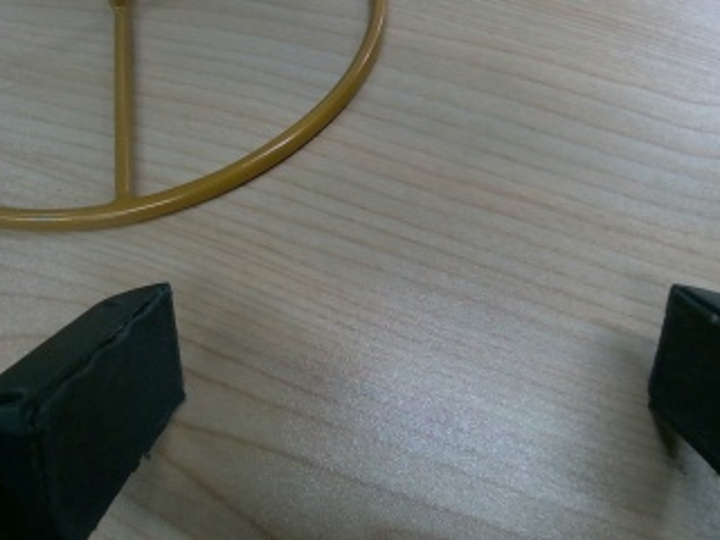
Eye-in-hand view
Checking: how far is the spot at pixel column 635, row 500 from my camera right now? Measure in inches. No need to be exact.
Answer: Depth: 4 in.
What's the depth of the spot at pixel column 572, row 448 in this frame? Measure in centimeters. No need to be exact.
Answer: I'd estimate 12 cm.
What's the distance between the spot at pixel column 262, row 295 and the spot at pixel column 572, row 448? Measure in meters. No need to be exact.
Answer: Somewhere around 0.09 m.
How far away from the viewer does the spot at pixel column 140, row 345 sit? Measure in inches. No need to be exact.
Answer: 3 in or so.
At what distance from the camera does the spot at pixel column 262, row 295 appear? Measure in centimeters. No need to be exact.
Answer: The spot at pixel column 262, row 295 sits about 14 cm away.
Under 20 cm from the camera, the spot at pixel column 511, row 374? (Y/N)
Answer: Y
